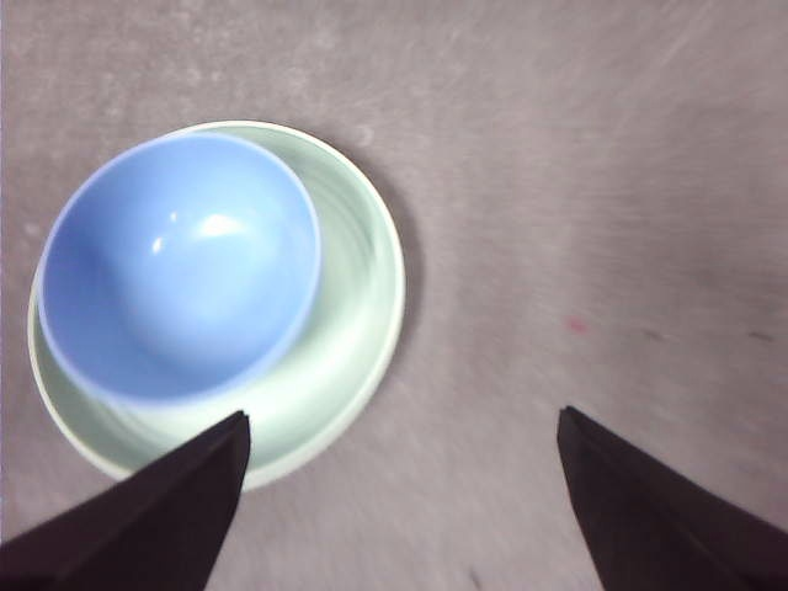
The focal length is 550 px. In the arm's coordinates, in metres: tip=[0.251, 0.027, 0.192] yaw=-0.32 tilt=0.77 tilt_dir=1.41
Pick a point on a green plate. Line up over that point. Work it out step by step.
Green plate: at (299, 406)
Where the gripper would land: (454, 480)
Offset right in the image: about -0.079 m
Offset up in the image: about 0.036 m
Image right, in the arm's axes = (cos(yaw), sin(yaw)) = (cos(-0.32), sin(-0.32)) = (0.949, -0.315)
Image up, in the arm's axes = (-sin(yaw), cos(yaw)) = (0.315, 0.949)
Move = offset right * image right + offset up * image up = -0.079 * (0.949, -0.315) + 0.036 * (0.315, 0.949) = (-0.064, 0.059) m
New position = tip + move = (0.251, 0.027) + (-0.064, 0.059) = (0.187, 0.086) m
Distance to move = sqrt((-0.064)^2 + 0.059^2) = 0.087 m
Lined up before moving (within 0.02 m)? 0.087 >= 0.02, so no
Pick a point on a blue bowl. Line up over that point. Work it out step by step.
Blue bowl: at (181, 255)
Where the gripper would land: (454, 480)
Offset right in the image: about -0.155 m
Offset up in the image: about 0.125 m
Image right, in the arm's axes = (cos(yaw), sin(yaw)) = (cos(-0.32), sin(-0.32)) = (0.949, -0.315)
Image up, in the arm's axes = (-sin(yaw), cos(yaw)) = (0.315, 0.949)
Move = offset right * image right + offset up * image up = -0.155 * (0.949, -0.315) + 0.125 * (0.315, 0.949) = (-0.108, 0.167) m
New position = tip + move = (0.251, 0.027) + (-0.108, 0.167) = (0.143, 0.194) m
Distance to move = sqrt((-0.108)^2 + 0.167^2) = 0.199 m
Lined up before moving (within 0.02 m)? 0.199 >= 0.02, so no
